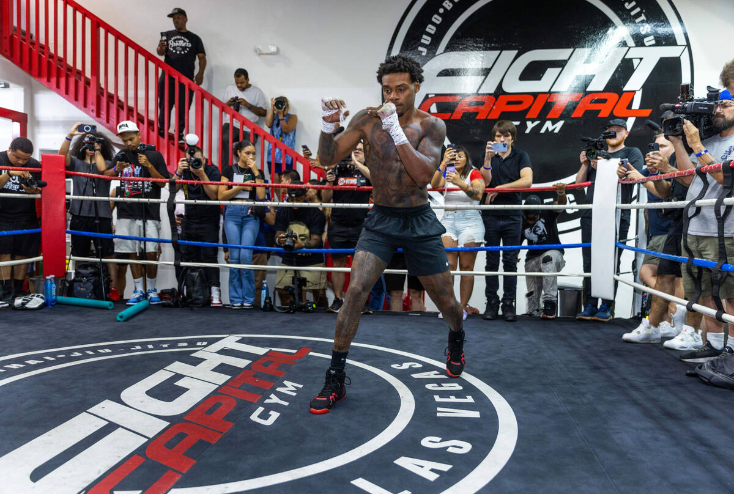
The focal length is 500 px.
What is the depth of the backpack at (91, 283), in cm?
386.5
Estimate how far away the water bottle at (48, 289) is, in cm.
358.8
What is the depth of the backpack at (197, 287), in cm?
379.9
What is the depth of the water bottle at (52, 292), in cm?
361.7
